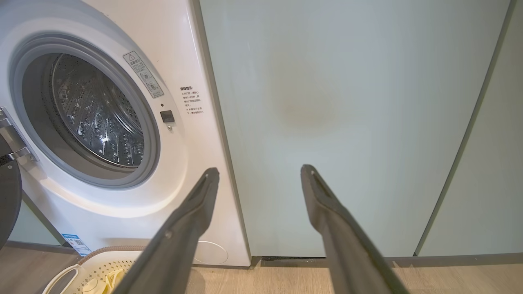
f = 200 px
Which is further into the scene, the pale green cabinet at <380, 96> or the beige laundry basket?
the beige laundry basket
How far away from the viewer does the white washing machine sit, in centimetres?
37.9 centimetres
